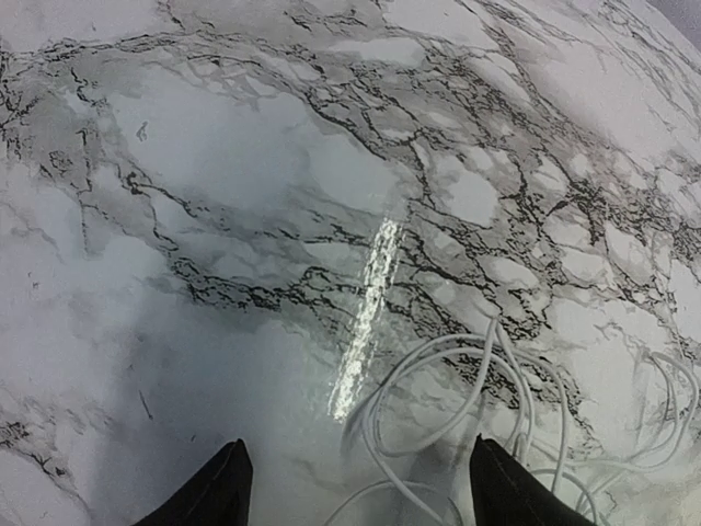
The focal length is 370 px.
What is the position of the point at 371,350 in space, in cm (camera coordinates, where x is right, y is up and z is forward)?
(0.4, -2.4, 11.1)

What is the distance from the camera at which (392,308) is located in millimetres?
115

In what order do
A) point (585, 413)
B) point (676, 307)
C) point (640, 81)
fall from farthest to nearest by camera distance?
point (640, 81), point (676, 307), point (585, 413)

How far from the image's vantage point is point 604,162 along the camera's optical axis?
0.151 meters

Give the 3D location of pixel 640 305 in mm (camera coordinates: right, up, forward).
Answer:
(133, -16, 139)

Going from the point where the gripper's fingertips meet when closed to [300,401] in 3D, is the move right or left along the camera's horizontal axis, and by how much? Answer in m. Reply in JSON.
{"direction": "left", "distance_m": 0.018}

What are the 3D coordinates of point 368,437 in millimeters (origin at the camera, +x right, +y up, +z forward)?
(3, -51, 106)

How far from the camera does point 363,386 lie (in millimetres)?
109

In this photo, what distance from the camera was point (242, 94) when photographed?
12.0cm

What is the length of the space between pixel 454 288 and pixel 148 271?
0.325 ft

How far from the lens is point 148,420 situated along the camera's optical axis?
0.094 meters

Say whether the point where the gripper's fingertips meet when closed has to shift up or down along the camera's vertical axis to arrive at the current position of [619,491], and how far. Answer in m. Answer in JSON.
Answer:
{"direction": "down", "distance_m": 0.048}

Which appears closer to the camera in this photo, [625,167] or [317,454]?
[317,454]

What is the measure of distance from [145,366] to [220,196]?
0.058 meters

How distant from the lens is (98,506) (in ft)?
0.272

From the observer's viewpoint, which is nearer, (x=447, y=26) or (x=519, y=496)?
(x=519, y=496)

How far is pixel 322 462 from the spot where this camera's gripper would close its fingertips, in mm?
15

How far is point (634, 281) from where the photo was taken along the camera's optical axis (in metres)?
0.141

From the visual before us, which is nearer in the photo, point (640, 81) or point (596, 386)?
point (596, 386)

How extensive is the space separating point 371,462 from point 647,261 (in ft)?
0.524

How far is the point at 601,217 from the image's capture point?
5.62 inches

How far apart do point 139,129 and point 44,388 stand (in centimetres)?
9.5

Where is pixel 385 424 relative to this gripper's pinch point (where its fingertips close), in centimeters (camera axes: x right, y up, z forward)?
(0.8, 0.6, 1.4)

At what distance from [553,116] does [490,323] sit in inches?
4.23

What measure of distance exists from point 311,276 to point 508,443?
9.0 centimetres

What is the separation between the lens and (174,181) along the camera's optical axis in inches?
4.31

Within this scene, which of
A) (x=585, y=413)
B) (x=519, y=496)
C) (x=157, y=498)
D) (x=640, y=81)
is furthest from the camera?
(x=640, y=81)
